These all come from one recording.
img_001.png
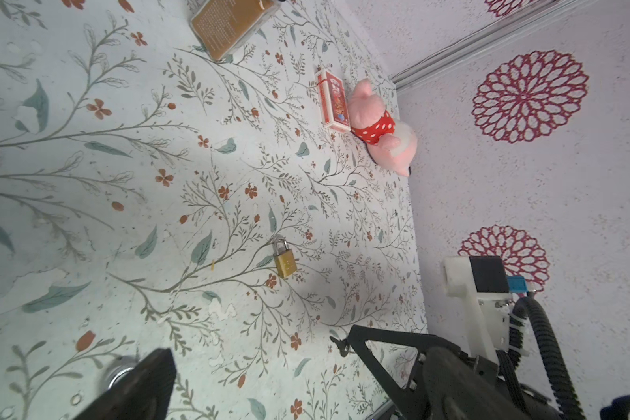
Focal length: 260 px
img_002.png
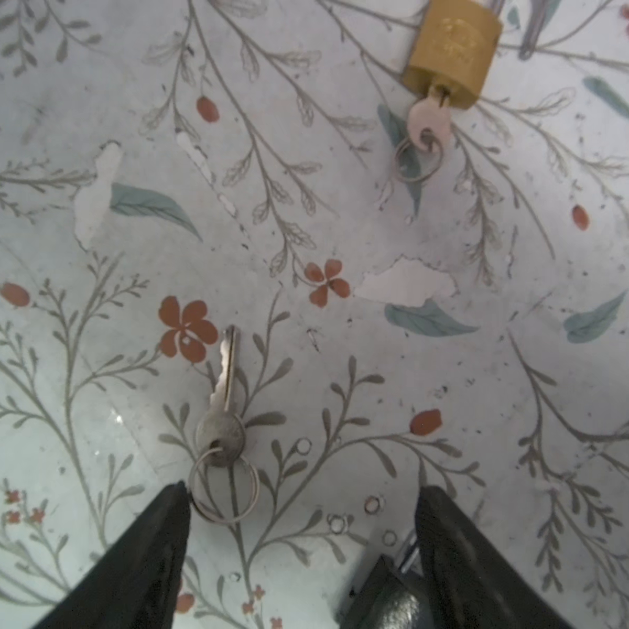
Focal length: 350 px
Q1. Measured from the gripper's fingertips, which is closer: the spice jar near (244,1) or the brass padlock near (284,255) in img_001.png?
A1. brass padlock

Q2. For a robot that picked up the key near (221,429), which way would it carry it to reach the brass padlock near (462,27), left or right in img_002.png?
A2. right

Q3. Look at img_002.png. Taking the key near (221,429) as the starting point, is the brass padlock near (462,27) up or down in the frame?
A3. up

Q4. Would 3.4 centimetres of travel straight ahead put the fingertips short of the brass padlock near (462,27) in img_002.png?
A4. yes

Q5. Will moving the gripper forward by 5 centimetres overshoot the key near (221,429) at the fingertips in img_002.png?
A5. yes

